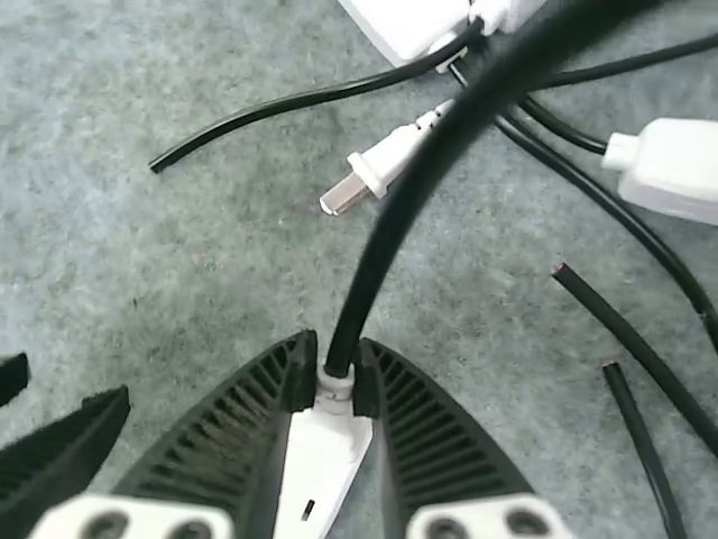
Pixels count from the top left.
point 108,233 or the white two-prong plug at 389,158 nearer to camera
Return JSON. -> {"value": "white two-prong plug at 389,158"}
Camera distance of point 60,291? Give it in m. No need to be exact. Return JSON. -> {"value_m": 0.22}
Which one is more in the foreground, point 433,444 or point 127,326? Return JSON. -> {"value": "point 433,444"}
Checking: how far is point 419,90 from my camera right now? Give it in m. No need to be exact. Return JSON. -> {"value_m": 0.19}
